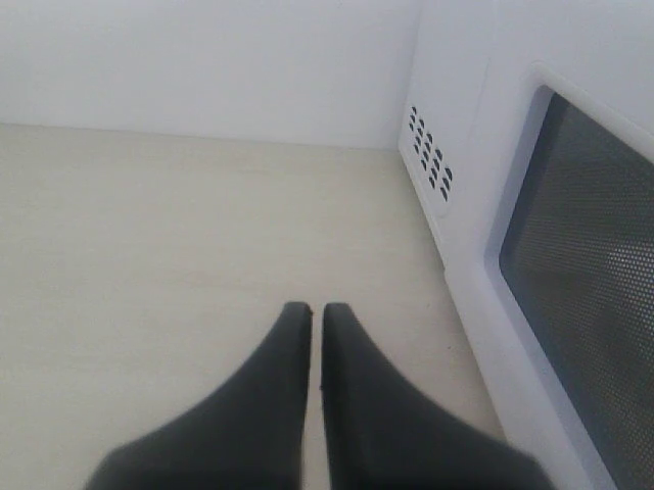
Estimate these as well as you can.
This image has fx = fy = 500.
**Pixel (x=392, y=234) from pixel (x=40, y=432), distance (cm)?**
33.2

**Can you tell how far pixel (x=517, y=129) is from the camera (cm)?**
32.4

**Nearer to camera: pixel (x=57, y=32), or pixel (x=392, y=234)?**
pixel (x=392, y=234)

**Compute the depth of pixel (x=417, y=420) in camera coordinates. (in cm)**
6.9

